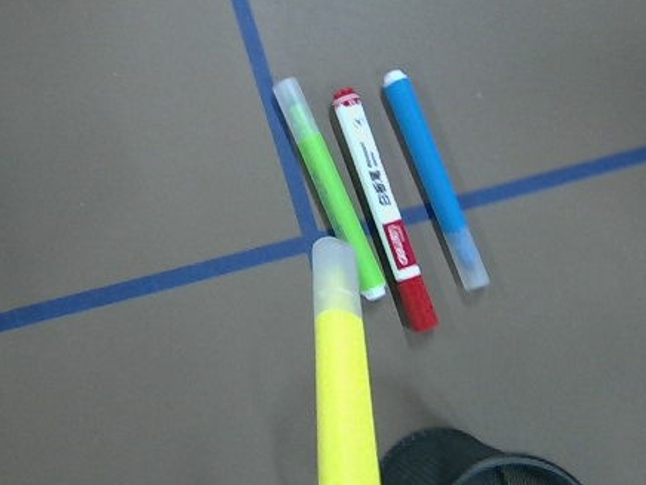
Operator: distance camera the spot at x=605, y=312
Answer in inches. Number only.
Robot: 16.7
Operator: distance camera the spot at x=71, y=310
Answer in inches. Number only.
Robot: 14.6
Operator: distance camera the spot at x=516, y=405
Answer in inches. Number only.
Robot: 16.0
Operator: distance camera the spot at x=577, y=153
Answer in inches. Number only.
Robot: 17.0
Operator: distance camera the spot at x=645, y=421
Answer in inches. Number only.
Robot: 16.5
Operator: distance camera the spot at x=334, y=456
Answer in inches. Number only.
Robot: 7.2
